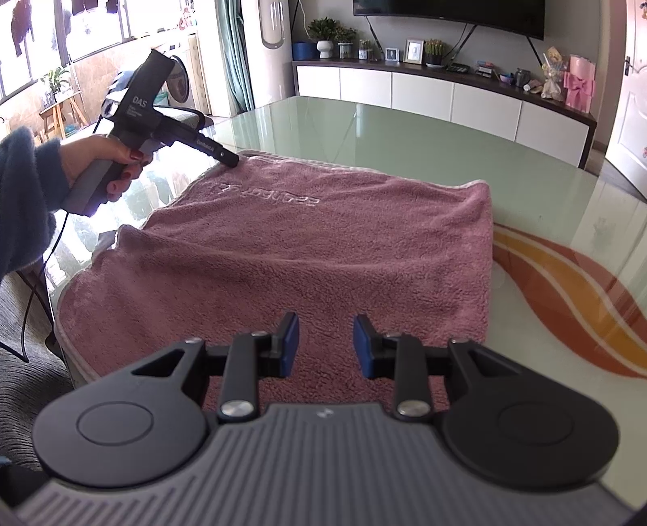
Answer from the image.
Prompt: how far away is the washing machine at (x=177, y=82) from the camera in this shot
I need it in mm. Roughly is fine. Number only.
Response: 2218

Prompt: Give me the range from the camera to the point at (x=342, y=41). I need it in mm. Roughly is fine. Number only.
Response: 1716

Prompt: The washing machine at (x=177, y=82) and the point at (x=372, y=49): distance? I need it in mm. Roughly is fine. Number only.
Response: 1782

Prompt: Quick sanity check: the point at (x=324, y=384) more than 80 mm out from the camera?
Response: yes

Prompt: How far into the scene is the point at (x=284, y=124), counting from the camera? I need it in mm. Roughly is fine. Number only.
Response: 514

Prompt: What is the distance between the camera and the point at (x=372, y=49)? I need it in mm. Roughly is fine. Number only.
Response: 1678

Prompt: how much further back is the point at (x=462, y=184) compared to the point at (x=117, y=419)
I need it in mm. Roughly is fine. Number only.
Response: 251

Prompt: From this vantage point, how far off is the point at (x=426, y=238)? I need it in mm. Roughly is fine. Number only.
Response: 237

